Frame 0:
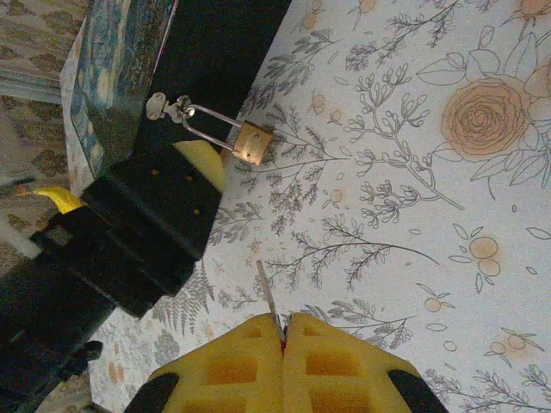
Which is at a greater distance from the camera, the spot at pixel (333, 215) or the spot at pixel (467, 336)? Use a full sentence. Comparing the spot at pixel (467, 336) and the spot at pixel (333, 215), the more distant object is the spot at pixel (333, 215).
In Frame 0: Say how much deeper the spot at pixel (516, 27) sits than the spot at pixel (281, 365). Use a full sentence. Subtracting the depth of the spot at pixel (281, 365) from that of the spot at pixel (516, 27) gives 9.0 centimetres.
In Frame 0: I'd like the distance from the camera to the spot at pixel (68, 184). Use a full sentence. Measured from the camera, the spot at pixel (68, 184) is 79.3 centimetres away.
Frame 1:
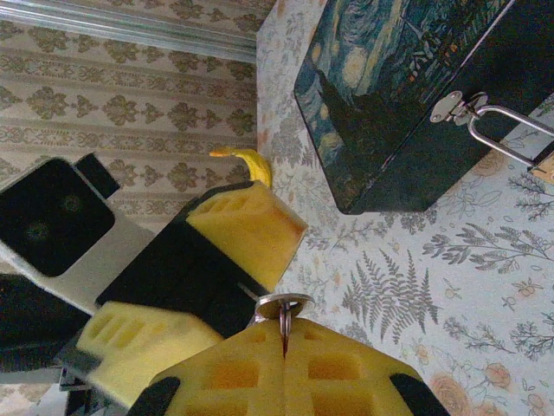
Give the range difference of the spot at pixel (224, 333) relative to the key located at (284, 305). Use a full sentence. The camera's distance to the spot at pixel (224, 333) is greater than its distance to the key located at (284, 305) by 8.8 centimetres.
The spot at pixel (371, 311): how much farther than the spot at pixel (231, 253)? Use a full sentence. The spot at pixel (371, 311) sits deeper in the scene than the spot at pixel (231, 253), by 21.8 centimetres.
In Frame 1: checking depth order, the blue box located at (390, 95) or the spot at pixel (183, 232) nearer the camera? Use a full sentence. Out of the blue box located at (390, 95) and the spot at pixel (183, 232), closest to the camera is the spot at pixel (183, 232).
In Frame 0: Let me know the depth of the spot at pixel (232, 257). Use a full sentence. The distance from the camera to the spot at pixel (232, 257) is 31.8 centimetres.
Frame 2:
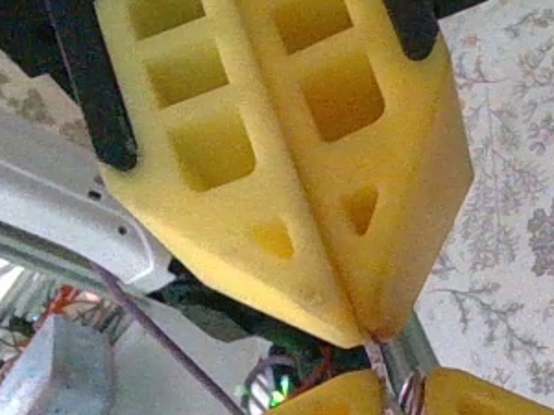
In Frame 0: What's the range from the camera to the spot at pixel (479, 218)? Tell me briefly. The spot at pixel (479, 218) sits 17.0 centimetres from the camera.
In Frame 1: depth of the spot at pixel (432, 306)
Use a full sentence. Along the camera's viewing axis, the spot at pixel (432, 306) is 30.2 centimetres out.
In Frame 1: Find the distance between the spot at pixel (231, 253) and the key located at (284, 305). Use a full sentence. Going straight from the spot at pixel (231, 253) to the key located at (284, 305) covers 8.4 centimetres.
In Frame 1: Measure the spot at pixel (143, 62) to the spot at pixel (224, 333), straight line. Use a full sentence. The 3D distance between the spot at pixel (143, 62) and the spot at pixel (224, 333) comes to 76.1 centimetres.
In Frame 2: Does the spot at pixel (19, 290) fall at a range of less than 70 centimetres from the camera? No.
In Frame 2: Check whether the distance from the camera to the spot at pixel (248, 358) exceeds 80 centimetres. No.
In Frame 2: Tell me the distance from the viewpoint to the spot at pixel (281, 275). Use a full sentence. In camera coordinates, the spot at pixel (281, 275) has a depth of 9.4 centimetres.
